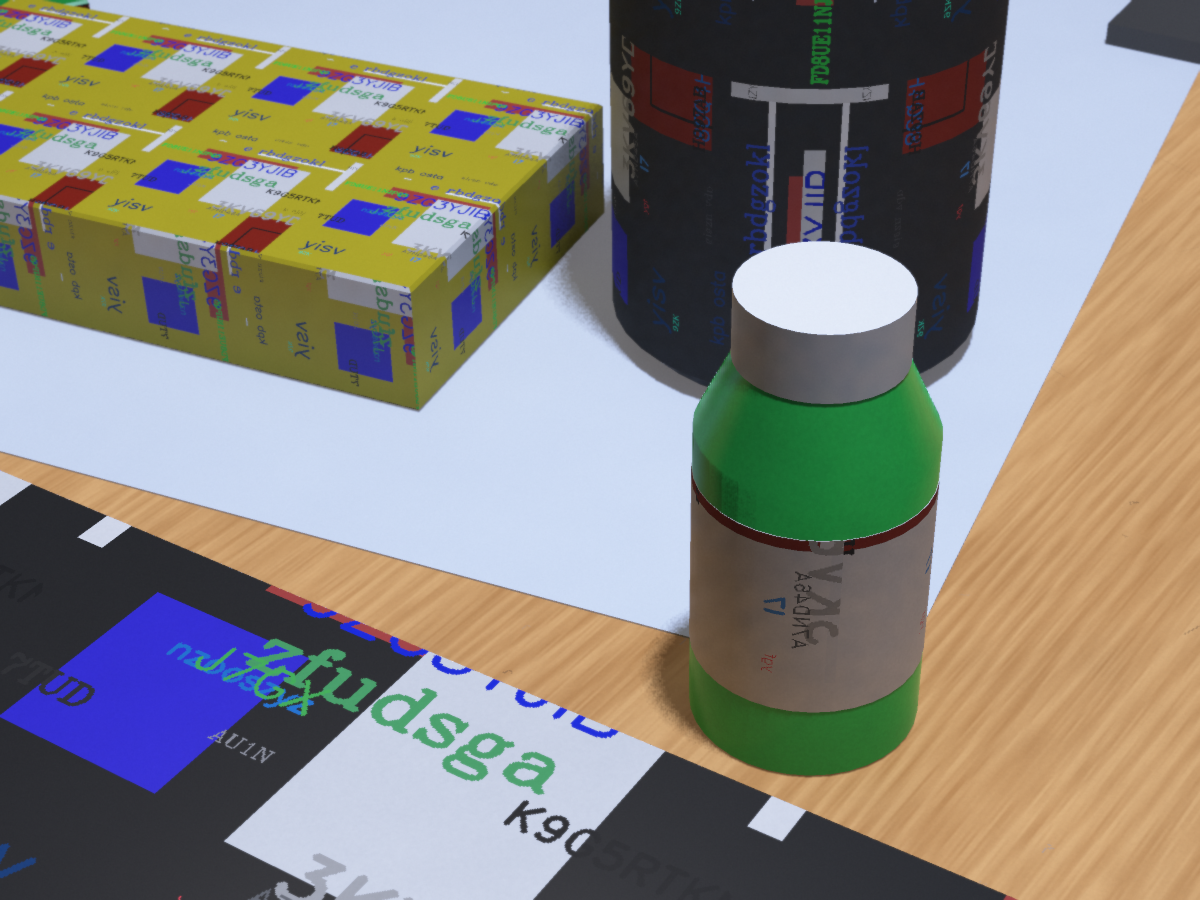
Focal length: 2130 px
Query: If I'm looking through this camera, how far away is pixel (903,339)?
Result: 342 mm
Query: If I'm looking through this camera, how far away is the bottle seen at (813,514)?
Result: 347 mm
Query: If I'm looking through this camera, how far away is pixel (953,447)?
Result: 463 mm
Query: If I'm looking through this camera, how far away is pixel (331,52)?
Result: 638 mm
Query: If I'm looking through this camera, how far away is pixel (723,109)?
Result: 436 mm
